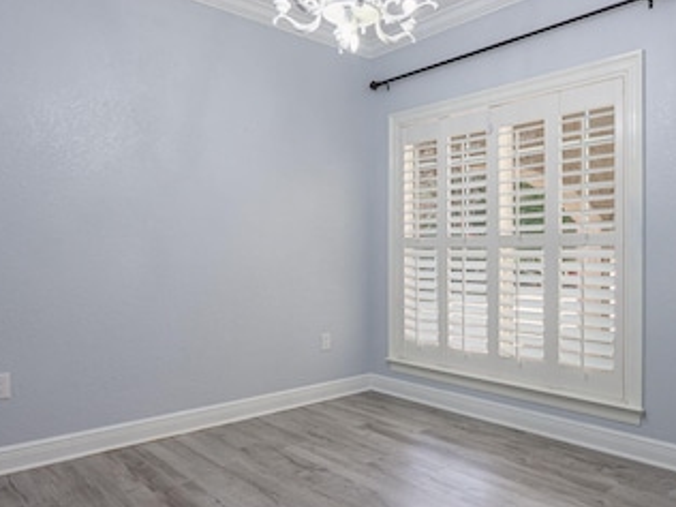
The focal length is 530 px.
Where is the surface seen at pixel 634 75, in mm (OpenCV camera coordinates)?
(1504, -895, 2422)

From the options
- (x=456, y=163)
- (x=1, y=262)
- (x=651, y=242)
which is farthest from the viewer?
(x=456, y=163)

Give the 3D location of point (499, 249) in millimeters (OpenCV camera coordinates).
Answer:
(1018, -27, 3107)

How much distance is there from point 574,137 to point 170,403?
2735 mm

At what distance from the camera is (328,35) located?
12.4 feet

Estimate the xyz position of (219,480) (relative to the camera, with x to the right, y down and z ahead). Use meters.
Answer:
(-0.51, 1.05, 2.60)

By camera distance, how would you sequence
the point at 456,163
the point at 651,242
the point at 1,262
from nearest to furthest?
the point at 651,242 < the point at 1,262 < the point at 456,163

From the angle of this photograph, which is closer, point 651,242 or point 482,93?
point 651,242

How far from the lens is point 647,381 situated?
2402 millimetres

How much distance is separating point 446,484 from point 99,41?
2.86 metres

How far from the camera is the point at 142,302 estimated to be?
320cm

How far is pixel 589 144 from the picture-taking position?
2617 millimetres

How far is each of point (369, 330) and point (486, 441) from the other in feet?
4.74

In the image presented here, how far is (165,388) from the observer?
3.26 metres

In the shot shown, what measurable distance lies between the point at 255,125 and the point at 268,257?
0.87 m

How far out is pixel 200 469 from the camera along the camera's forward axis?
2735mm

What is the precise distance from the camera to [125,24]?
315 cm

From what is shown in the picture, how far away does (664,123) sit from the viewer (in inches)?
91.5

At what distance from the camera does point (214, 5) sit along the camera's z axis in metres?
3.41

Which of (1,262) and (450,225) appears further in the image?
(450,225)

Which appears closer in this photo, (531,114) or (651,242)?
(651,242)

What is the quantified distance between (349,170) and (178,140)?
4.03 feet

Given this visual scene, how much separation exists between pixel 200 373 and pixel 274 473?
965mm
